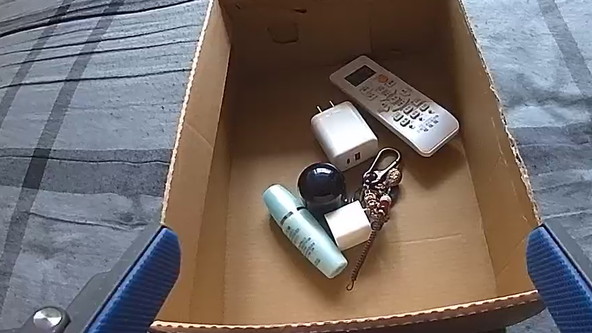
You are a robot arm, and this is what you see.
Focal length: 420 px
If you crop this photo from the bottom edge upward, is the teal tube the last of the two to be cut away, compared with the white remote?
No

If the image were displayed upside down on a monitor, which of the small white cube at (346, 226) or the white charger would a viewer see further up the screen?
The small white cube

